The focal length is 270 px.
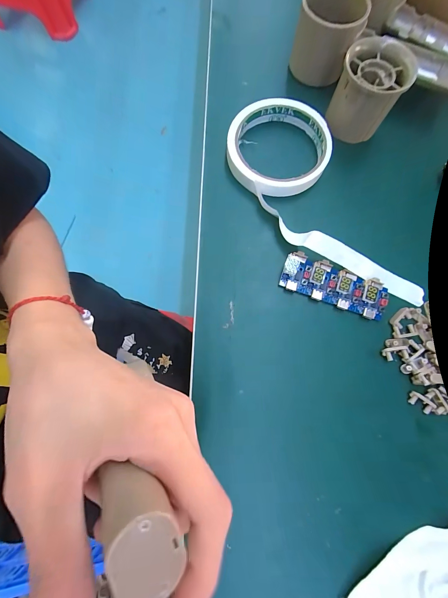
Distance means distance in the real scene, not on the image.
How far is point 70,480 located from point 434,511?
23.3 centimetres

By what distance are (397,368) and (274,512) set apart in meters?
0.14

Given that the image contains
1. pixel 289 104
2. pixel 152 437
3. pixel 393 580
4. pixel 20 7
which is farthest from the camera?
pixel 20 7

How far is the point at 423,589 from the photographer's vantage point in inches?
6.78

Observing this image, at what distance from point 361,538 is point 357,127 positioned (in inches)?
12.87

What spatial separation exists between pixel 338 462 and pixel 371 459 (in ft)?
0.08

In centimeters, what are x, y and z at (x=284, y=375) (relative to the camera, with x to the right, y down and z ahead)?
(4.8, 6.0, 21.1)

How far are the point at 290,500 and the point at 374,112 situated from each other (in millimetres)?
315

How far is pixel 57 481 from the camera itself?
0.354 ft

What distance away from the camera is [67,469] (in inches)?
4.32

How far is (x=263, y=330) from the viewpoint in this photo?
21.5 centimetres

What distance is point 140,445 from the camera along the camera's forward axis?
11.0cm

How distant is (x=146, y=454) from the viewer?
0.11 m

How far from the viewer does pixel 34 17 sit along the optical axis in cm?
103.8

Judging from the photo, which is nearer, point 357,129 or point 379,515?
point 379,515

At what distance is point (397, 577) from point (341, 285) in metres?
0.20

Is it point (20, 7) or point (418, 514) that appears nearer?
point (418, 514)

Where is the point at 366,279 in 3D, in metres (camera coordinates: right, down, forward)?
(0.117, -0.016, 0.220)

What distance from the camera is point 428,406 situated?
0.20 m

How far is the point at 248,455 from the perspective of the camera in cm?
20.2

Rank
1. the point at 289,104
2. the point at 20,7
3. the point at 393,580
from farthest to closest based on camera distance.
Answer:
1. the point at 20,7
2. the point at 289,104
3. the point at 393,580

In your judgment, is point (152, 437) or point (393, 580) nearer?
point (152, 437)

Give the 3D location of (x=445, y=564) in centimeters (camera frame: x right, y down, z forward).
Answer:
(14.4, 17.3, 17.4)
